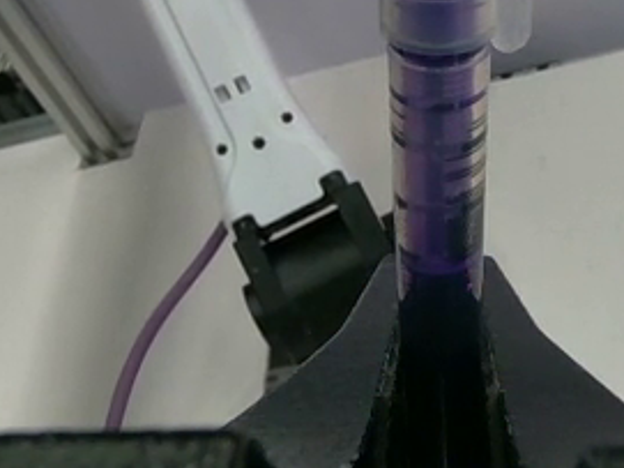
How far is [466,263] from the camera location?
0.326ft

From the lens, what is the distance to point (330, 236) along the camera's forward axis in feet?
1.428

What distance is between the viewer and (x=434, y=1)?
0.078 meters

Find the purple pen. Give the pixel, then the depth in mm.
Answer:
(440, 157), 86 mm

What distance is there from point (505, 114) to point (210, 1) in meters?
0.286

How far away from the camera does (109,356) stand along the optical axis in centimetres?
63.8

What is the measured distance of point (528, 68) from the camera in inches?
28.27

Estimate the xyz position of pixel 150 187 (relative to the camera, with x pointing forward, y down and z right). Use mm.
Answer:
(737, -38, -124)

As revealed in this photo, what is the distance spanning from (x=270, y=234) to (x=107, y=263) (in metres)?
0.290

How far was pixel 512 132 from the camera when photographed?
638 millimetres

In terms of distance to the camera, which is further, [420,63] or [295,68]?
[295,68]

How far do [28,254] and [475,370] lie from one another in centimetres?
67.4

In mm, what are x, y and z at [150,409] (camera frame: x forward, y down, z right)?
(596, 107, -97)

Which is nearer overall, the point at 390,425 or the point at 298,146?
the point at 390,425

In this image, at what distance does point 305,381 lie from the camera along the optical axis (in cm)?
9.6

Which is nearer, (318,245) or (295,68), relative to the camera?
(318,245)

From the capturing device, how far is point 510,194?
60.3 cm

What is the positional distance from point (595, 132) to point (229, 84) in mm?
289
